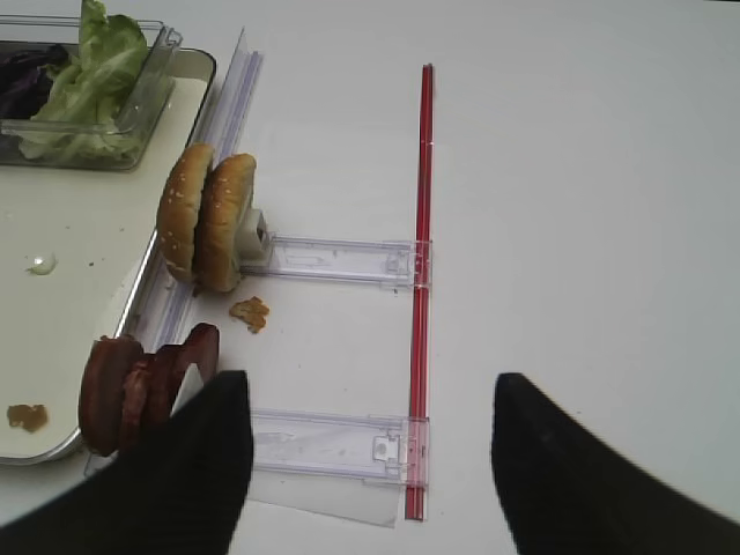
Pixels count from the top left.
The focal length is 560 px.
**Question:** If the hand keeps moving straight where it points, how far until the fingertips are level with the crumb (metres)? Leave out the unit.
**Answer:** 0.194

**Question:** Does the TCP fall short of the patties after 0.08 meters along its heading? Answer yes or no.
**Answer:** yes

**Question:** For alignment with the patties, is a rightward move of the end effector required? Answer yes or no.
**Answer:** no

